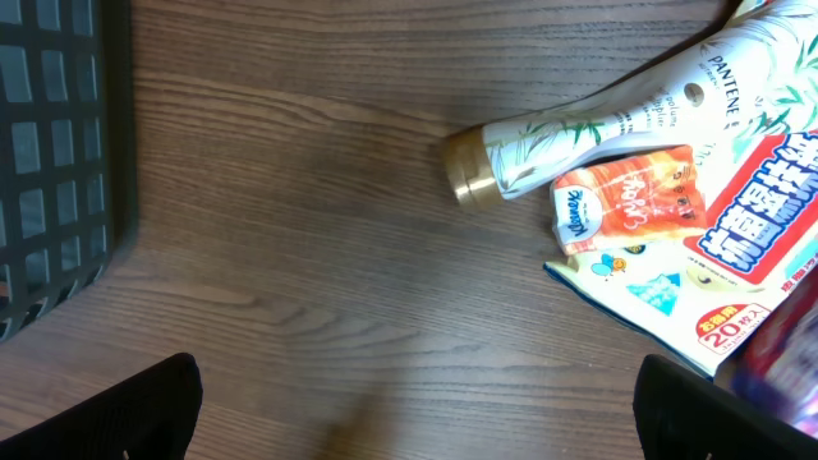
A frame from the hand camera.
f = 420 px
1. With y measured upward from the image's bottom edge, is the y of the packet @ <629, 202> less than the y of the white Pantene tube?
Yes
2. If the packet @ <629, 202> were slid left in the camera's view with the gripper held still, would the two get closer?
Yes
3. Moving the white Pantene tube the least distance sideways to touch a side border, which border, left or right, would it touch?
Right
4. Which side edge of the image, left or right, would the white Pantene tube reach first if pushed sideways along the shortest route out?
Right
